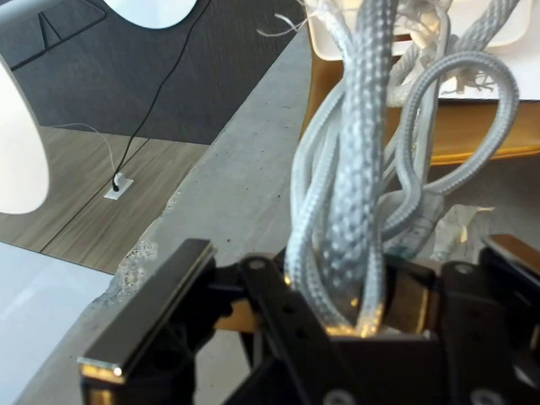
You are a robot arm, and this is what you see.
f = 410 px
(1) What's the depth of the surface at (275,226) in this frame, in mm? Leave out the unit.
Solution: 812
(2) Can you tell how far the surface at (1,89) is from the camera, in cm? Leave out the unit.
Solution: 80.1
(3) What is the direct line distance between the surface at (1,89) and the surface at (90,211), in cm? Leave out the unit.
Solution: 123.1
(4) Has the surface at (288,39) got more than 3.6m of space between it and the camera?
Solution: No.
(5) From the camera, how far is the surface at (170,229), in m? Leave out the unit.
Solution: 0.855
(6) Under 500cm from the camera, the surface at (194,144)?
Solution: Yes.
